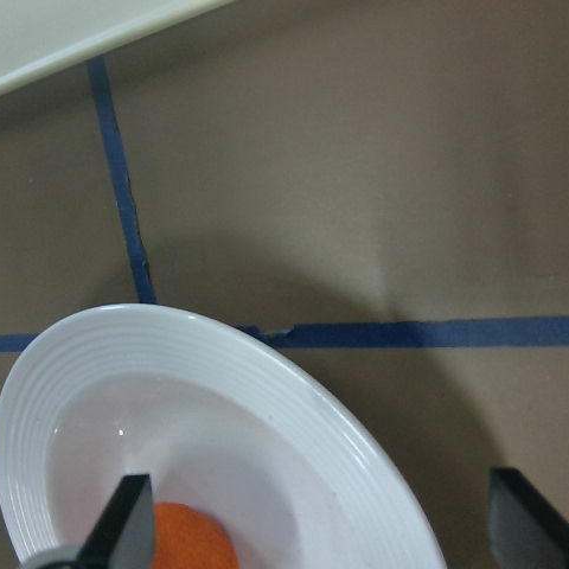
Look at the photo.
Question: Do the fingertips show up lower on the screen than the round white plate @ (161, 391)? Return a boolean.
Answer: True.

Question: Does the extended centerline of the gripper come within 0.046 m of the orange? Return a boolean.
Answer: False

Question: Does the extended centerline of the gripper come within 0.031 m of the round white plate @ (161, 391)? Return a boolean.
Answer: False

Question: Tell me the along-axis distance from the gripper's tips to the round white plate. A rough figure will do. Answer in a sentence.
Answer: Only counting the approach direction, the round white plate is forward of the fingertip plane by 0.07 m.

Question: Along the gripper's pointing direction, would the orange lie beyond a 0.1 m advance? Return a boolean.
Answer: False

